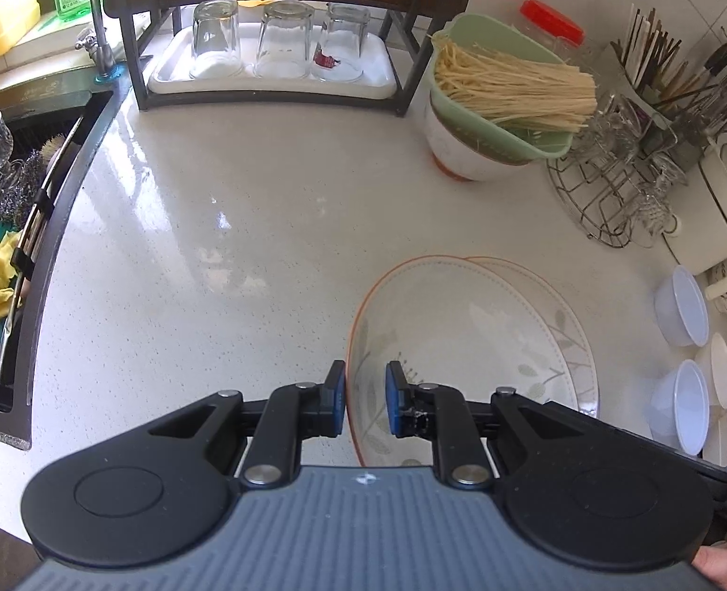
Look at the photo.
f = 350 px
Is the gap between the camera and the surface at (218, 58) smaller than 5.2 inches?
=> No
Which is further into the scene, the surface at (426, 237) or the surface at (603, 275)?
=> The surface at (603, 275)
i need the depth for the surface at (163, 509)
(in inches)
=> 1.8 inches
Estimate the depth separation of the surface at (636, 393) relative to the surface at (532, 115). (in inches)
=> 2.2 inches
